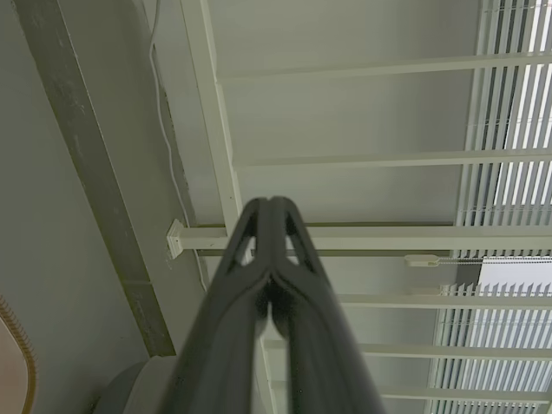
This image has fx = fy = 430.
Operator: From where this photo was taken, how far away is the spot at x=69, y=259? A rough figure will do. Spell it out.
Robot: Seventy-three centimetres.
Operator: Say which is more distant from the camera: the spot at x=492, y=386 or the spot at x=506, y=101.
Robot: The spot at x=492, y=386.
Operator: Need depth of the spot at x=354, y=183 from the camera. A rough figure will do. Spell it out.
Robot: One hundred ten centimetres.
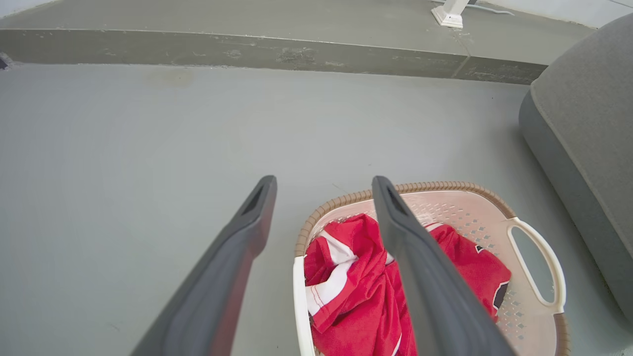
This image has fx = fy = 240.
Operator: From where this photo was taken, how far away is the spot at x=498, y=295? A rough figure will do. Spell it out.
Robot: Twenty-nine centimetres.
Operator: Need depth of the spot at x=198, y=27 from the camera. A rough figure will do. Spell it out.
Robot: Forty-five centimetres.
